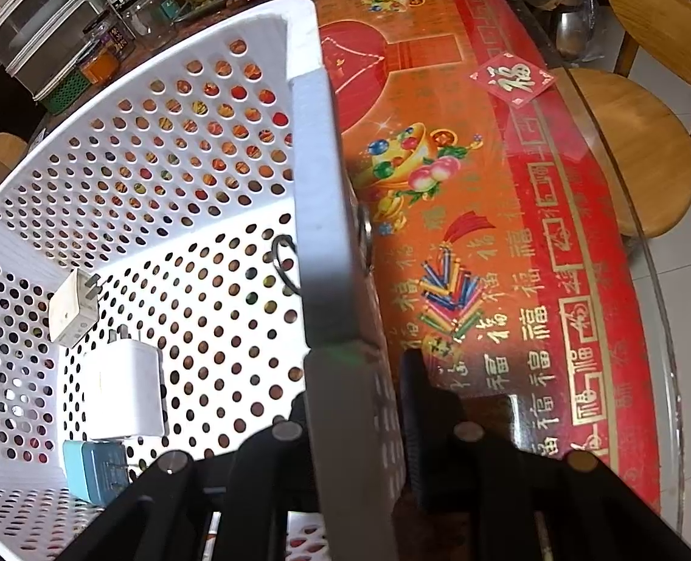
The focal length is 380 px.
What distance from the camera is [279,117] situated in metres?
0.174

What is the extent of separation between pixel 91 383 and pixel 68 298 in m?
0.090

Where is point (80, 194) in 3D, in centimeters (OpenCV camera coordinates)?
(-17.7, -5.3, 19.7)

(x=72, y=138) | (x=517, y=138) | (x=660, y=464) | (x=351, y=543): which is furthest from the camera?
(x=517, y=138)

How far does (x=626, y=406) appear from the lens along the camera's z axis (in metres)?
0.133

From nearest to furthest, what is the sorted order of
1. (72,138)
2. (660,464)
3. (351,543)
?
1. (351,543)
2. (660,464)
3. (72,138)

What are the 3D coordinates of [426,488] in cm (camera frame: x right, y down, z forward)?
(1.5, 4.1, 6.4)

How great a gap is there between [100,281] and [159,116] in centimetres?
16.6

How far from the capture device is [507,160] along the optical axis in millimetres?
202

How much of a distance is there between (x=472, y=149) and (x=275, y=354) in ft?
0.549

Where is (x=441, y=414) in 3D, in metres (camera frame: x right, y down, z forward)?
(0.022, 0.032, 0.083)

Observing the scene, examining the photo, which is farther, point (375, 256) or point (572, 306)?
point (375, 256)

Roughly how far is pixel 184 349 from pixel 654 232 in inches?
27.45

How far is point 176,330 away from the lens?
8.63 inches

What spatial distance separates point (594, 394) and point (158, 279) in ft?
0.880

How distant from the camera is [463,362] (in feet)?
0.556

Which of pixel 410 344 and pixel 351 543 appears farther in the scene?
pixel 410 344

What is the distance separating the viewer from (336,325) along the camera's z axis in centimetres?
5.9

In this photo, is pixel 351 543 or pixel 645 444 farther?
pixel 645 444

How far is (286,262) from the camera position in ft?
0.690

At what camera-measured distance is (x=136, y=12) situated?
1.266 feet

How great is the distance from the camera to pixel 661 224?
1.556 feet

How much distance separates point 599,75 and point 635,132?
180 mm
